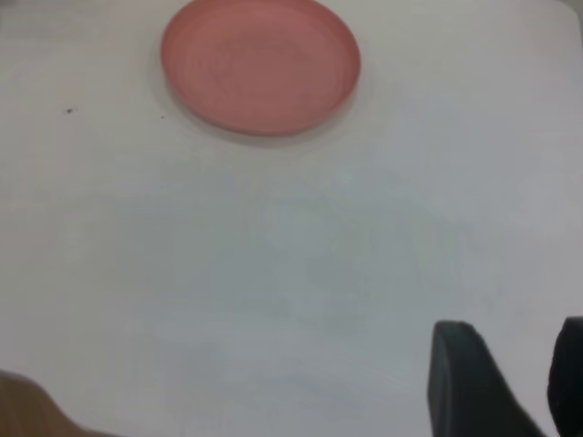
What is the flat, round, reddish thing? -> It looks like a plate.
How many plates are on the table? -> Just one.
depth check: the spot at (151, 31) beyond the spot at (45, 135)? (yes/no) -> yes
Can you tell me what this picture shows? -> A pale tabletop seen from above holds a round reddish item near the far edge, with black gripper fingers poking in at the lower right and something brown at the lower left.
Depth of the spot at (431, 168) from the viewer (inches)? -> 21.5 in
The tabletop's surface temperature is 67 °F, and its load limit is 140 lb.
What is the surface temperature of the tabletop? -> The tabletop's surface temperature is 67 °F.
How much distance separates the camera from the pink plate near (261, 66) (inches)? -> 23.2 in
